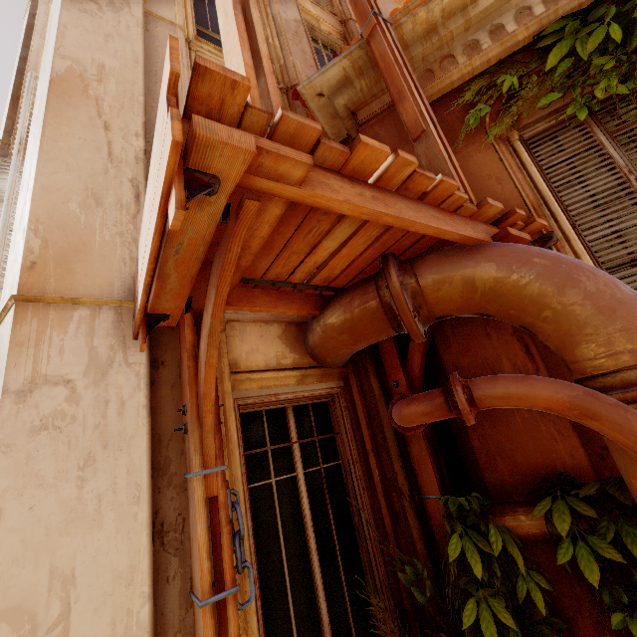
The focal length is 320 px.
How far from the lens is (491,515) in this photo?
6.84 ft

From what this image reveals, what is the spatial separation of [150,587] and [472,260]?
2.60 metres

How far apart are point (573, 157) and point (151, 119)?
13.4ft

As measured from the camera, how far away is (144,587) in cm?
162

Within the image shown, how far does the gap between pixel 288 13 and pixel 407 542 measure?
8.09m

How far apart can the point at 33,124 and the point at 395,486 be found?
4437 millimetres

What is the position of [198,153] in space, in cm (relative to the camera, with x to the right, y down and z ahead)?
(-38, -53, 102)

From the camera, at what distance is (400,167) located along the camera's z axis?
5.30 ft

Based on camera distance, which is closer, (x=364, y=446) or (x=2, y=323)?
(x=2, y=323)

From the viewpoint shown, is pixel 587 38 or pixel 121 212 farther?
pixel 587 38

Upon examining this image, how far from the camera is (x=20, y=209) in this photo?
2.33 meters

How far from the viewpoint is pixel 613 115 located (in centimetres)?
311

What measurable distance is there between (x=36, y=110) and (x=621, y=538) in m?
5.14

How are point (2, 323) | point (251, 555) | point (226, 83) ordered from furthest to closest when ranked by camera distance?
point (251, 555)
point (2, 323)
point (226, 83)

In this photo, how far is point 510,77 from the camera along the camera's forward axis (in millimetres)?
3164

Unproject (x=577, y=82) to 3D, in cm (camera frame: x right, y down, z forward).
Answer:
(239, -218, 294)

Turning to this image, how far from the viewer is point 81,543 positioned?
1.57 meters

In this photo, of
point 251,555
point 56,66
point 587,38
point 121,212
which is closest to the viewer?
point 251,555

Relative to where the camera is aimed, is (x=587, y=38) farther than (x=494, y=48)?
No

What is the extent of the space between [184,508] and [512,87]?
459 cm

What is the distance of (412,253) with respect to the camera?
2.46 meters

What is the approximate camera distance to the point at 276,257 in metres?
2.14

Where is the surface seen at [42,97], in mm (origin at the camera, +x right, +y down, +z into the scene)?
(-2287, -1833, 2637)
